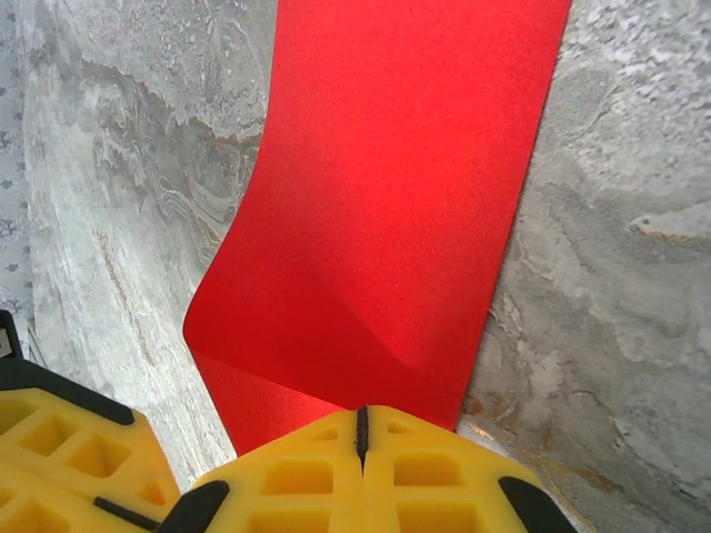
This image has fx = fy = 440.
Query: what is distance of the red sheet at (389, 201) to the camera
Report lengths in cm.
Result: 10.6cm
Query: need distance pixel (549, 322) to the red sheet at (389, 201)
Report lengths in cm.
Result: 4.6cm
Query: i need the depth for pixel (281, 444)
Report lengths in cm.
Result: 7.5cm
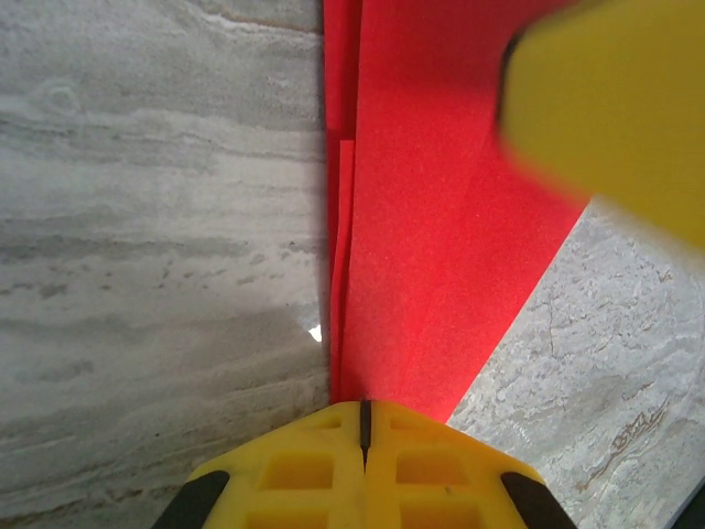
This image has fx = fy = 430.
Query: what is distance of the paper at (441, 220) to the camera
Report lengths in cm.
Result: 9.6cm
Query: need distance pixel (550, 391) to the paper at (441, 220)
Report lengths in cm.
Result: 8.0cm
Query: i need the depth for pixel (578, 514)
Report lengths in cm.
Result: 16.7cm
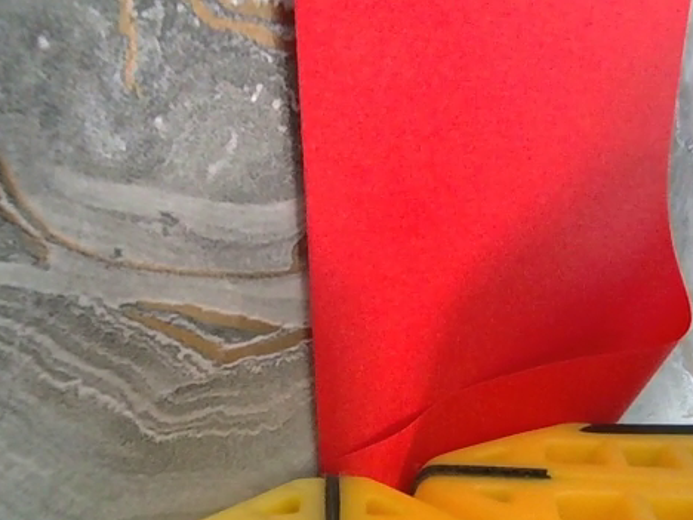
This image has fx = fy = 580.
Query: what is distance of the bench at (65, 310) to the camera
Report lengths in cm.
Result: 6.3cm
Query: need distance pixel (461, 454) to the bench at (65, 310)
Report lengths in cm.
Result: 7.4cm
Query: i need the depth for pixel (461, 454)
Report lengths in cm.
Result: 10.6cm
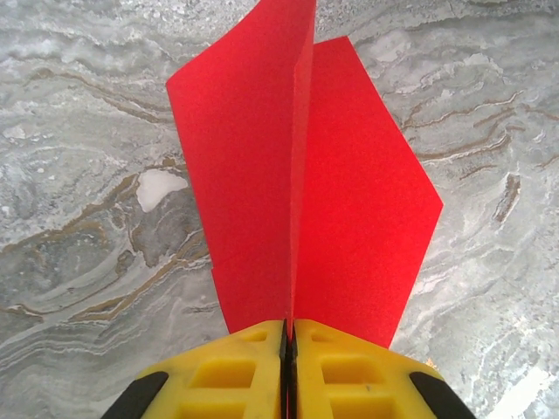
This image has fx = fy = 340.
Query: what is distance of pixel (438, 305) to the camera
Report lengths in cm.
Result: 12.8cm
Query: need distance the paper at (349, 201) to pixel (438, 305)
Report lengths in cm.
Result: 5.2cm
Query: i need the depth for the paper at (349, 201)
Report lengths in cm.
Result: 14.0cm
